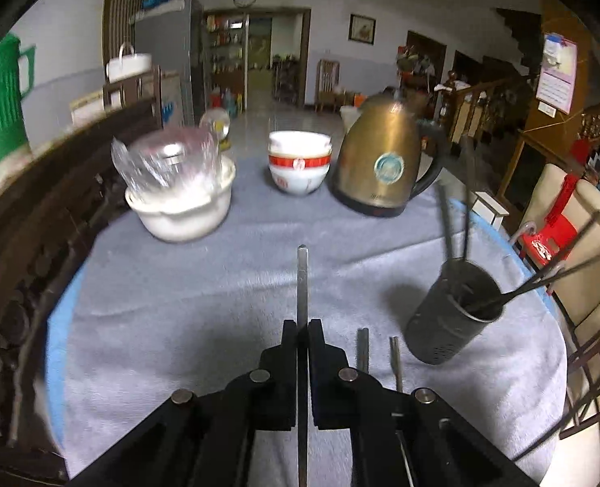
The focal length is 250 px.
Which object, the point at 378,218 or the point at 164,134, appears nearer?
the point at 164,134

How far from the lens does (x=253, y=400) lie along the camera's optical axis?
0.067 m

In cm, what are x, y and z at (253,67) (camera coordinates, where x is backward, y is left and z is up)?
(-368.9, 82.8, 327.6)

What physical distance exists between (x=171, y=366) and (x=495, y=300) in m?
0.337

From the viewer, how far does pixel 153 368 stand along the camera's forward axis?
0.205 m

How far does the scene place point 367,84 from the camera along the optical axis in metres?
3.757

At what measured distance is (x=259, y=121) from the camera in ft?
10.819

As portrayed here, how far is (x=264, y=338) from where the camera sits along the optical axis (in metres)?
0.250

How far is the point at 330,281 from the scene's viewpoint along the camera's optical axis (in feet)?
1.042

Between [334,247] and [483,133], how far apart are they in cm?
351.1

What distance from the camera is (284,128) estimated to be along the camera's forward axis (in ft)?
9.862

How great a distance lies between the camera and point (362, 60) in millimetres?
3455

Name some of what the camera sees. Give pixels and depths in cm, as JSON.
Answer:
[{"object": "dark cylindrical holder", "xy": [452, 313], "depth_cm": 18.3}]

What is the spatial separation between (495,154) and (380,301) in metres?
3.146

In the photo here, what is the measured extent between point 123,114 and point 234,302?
0.551m

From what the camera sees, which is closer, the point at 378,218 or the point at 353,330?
the point at 353,330

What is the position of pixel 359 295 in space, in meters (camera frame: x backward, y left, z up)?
(-0.304, -0.076, -0.065)

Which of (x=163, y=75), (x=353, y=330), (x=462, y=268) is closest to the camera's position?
(x=462, y=268)
